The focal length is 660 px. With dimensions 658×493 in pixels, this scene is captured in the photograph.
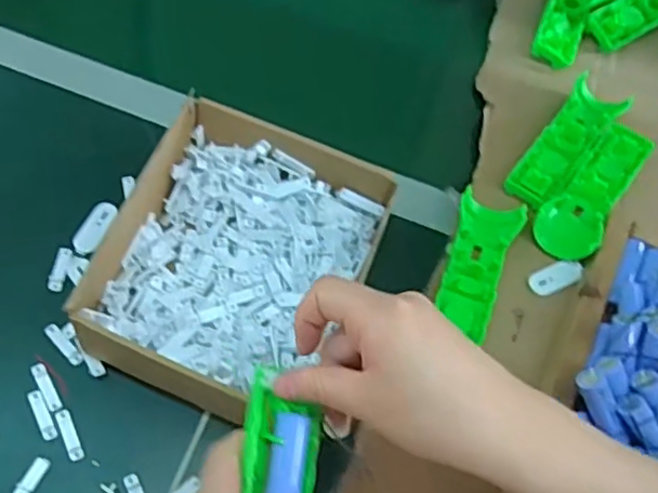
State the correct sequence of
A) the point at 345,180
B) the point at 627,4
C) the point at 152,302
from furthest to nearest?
the point at 627,4
the point at 345,180
the point at 152,302

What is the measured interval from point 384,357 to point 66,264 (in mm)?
298

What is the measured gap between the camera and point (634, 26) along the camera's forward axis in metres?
0.74

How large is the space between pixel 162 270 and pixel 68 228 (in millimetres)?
90

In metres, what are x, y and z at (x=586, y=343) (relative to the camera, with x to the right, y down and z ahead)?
(0.190, 0.075, 0.530)

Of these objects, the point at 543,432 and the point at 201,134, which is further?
the point at 201,134

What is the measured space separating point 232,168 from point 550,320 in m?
0.28

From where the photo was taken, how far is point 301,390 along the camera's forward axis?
34.4cm

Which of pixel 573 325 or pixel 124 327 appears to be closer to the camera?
pixel 124 327

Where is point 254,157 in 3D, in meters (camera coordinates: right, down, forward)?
(-0.061, -0.071, 0.540)

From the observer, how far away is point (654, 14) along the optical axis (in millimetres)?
751

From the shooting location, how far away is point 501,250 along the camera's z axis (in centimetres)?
56.0

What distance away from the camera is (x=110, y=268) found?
47.6 cm

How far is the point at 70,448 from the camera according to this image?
437mm

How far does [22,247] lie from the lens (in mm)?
503

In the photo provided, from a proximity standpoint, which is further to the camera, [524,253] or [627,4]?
[627,4]

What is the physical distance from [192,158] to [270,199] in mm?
72

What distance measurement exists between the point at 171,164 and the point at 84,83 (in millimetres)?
143

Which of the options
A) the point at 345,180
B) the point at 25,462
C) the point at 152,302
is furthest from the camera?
the point at 345,180

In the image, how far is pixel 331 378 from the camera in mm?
338

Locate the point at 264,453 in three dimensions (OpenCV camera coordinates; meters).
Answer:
(-0.034, 0.110, 0.343)

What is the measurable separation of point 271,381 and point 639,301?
31.9cm

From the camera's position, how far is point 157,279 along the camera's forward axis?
496mm
